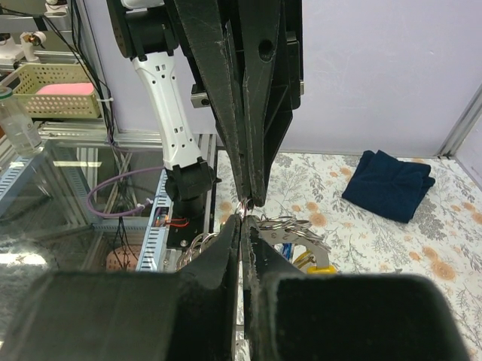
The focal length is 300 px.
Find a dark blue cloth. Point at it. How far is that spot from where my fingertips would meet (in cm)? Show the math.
Where the fingertips would meet: pixel (242, 220), depth ≈ 14.9 cm
Dark blue cloth: pixel (387, 186), depth ≈ 71.2 cm
Forward = object depth - fingertip depth = 71.2 - 14.9 = 56.3 cm
Right of the fingertips ≈ 35.0 cm
Down from the fingertips ≈ -1.3 cm
Distance = √(forward² + right² + down²) = √(56.3² + 35.0² + (-1.3)²) = 66.3 cm
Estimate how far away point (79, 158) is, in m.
0.788
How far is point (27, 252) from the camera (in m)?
0.567
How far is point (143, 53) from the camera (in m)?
0.458
